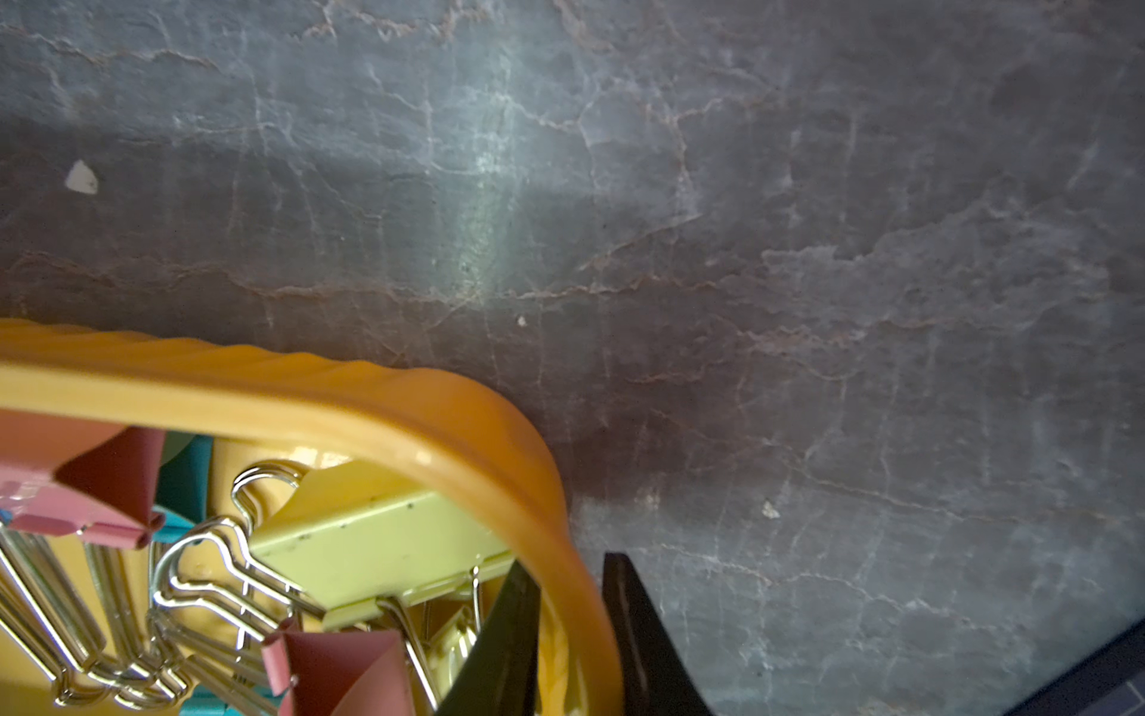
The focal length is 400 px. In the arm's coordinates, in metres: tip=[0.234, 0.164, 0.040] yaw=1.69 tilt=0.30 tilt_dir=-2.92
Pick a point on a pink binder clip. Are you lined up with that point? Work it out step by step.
Pink binder clip: at (347, 682)
Spot straight below the gripper: (571, 506)
Gap right in the image ≈ -0.051 m
Gap up in the image ≈ -0.020 m
Image right, in the arm's axes = (cos(yaw), sin(yaw)) = (cos(1.69), sin(1.69)) = (-0.119, 0.993)
Image up, in the arm's axes = (-sin(yaw), cos(yaw)) = (-0.993, -0.119)
Move = gap right × image right + gap up × image up = -0.051 × (-0.119, 0.993) + (-0.020) × (-0.993, -0.119) = (0.026, -0.048) m
Goal = tip + move = (0.234, 0.164) + (0.026, -0.048) = (0.260, 0.116) m
Length of the move = √(0.026² + (-0.048)²) = 0.055 m
Lined up (within 0.02 m)? 0.055 ≥ 0.02, so no
